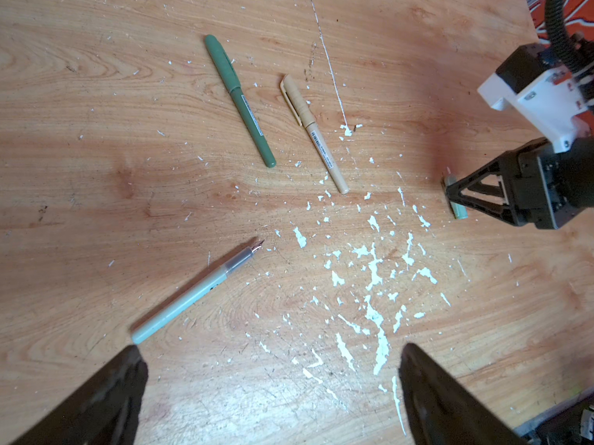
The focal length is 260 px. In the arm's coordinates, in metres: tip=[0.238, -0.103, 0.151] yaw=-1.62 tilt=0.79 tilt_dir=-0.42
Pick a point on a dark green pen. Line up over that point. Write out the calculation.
Dark green pen: at (214, 46)
Where the gripper would land: (208, 315)
Offset right in the image ≈ -0.010 m, after correcting for the viewing angle (in raw pixels, the point is right of the landing spot)
Offset up in the image ≈ 0.241 m
Image right, in the arm's axes = (cos(yaw), sin(yaw)) = (cos(-1.62), sin(-1.62)) = (-0.049, -0.999)
Image up, in the arm's axes = (-sin(yaw), cos(yaw)) = (0.999, -0.049)
Move = offset right · image right + offset up · image up = -0.010 · (-0.049, -0.999) + 0.241 · (0.999, -0.049) = (0.241, -0.002) m
Target = tip + move = (0.238, -0.103) + (0.241, -0.002) = (0.479, -0.105) m
Length of the move = √(0.241² + (-0.002)²) = 0.241 m
Lined up before the move (within 0.02 m)? 0.241 ≥ 0.02, so no
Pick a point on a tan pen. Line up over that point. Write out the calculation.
Tan pen: at (305, 118)
Where the gripper would land: (208, 315)
Offset right in the image ≈ 0.093 m
Offset up in the image ≈ 0.189 m
Image right, in the arm's axes = (cos(yaw), sin(yaw)) = (cos(-1.62), sin(-1.62)) = (-0.049, -0.999)
Image up, in the arm's axes = (-sin(yaw), cos(yaw)) = (0.999, -0.049)
Move = offset right · image right + offset up · image up = 0.093 · (-0.049, -0.999) + 0.189 · (0.999, -0.049) = (0.184, -0.102) m
Target = tip + move = (0.238, -0.103) + (0.184, -0.102) = (0.422, -0.205) m
Length of the move = √(0.184² + (-0.102)²) = 0.210 m
Lined up before the move (within 0.02 m)? 0.210 ≥ 0.02, so no
